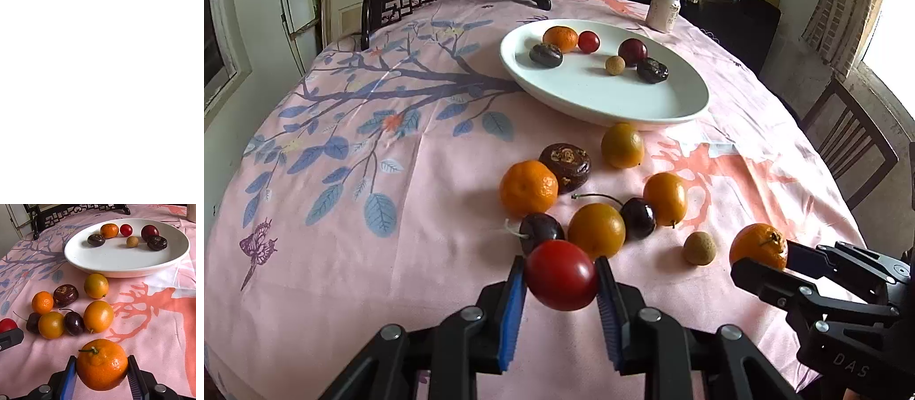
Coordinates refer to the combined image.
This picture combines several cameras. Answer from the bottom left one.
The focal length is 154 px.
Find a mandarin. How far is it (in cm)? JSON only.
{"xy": [101, 364], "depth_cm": 10.3}
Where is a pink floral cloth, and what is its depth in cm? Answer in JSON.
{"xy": [192, 332], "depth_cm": 16.7}
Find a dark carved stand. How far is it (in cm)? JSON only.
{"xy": [80, 208], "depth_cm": 50.5}
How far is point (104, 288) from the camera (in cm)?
21.6
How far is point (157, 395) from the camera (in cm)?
7.2
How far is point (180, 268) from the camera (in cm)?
23.7
